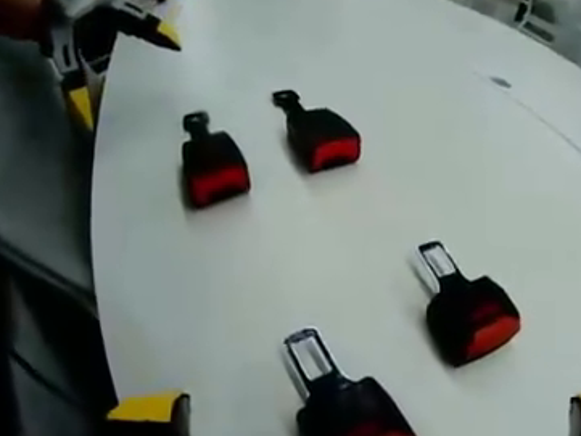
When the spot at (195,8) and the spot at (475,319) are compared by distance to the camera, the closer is the spot at (475,319).
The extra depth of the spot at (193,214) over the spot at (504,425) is 12.4 cm.
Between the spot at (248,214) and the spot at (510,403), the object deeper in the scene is the spot at (248,214).
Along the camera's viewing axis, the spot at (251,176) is 30.2 cm out.
